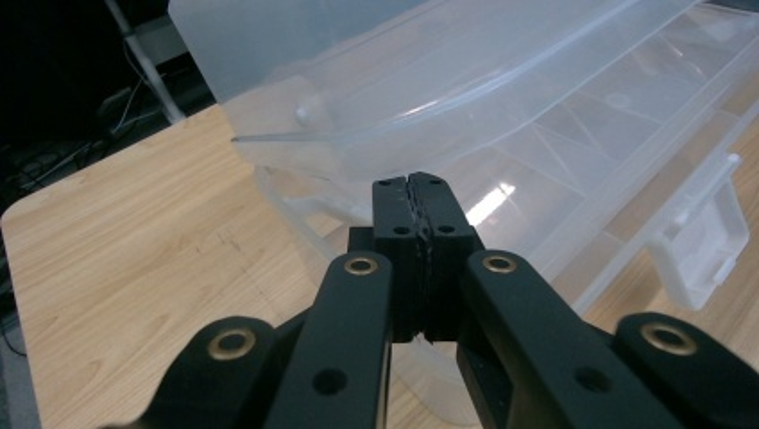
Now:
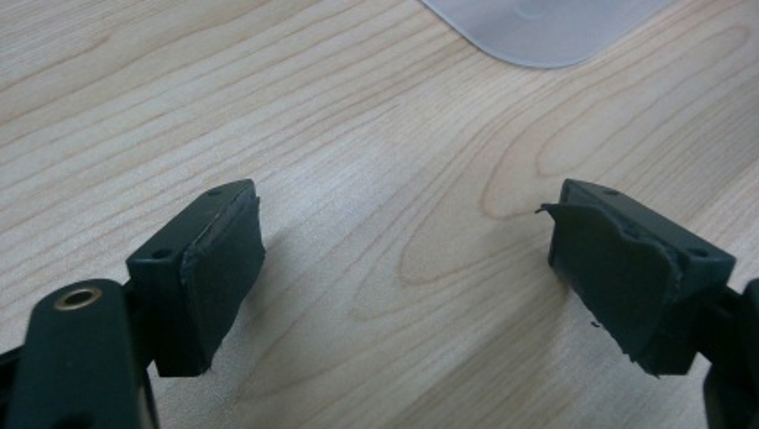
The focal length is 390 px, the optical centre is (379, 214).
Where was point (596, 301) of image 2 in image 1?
on the gripper
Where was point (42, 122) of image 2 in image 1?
out of view
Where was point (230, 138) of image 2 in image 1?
out of view
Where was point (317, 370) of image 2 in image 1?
out of view
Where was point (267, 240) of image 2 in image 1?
out of view
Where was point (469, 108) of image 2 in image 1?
out of view
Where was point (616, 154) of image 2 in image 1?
out of view
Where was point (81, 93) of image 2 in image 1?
out of view
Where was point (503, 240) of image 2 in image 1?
out of view
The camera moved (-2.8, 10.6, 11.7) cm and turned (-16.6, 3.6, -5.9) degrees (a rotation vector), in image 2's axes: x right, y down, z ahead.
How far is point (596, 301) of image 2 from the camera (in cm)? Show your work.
Same point in image 1: it moves with the camera, so can't triangulate
Depth by eye ≈ 8.2 cm
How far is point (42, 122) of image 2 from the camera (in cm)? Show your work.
Same point in image 1: out of view, so can't triangulate
Depth by eye ≈ 12.3 cm
